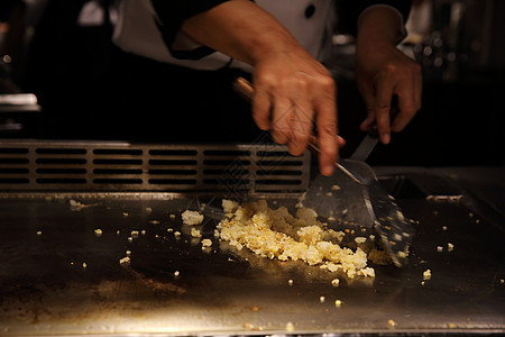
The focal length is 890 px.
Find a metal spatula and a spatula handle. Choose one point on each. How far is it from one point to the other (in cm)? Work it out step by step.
Metal spatula: pixel (355, 197), depth ~ 95.4 cm
Spatula handle: pixel (312, 139), depth ~ 87.0 cm
Gap in the image plane ~ 7.8 cm
Depth gap = 95.4 - 87.0 = 8.4 cm
Straight-line distance = sqrt(gap in the image plane**2 + depth gap**2) = sqrt(7.8**2 + 8.4**2) = 11.5 cm
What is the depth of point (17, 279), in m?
0.794
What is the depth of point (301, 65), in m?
0.853
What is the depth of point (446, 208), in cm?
100.9
